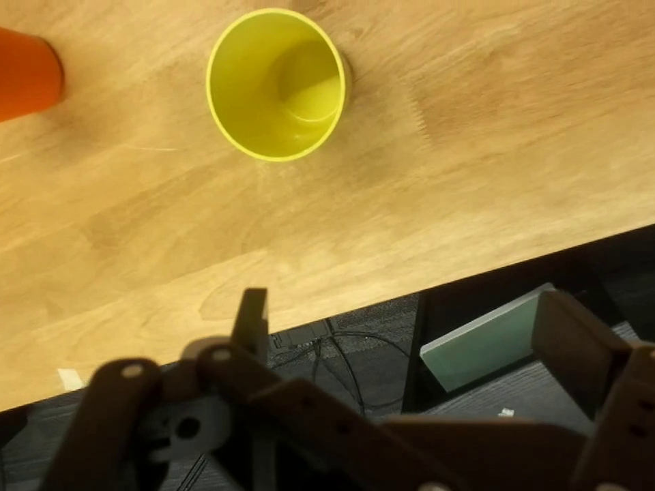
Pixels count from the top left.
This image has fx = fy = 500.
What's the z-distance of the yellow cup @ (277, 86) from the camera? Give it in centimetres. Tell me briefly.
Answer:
I'd say 34.6cm.
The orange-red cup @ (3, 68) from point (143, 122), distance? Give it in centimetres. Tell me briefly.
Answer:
It's about 9.5cm.
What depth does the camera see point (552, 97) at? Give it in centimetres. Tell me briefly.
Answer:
Looks like 31.3cm.
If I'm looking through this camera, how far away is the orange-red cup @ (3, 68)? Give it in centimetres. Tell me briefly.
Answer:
Maybe 32.0cm.
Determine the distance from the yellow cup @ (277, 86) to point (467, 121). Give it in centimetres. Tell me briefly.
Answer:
About 13.0cm, straight-line.
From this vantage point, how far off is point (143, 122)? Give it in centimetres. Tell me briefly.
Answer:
It's roughly 38.1cm from the lens.
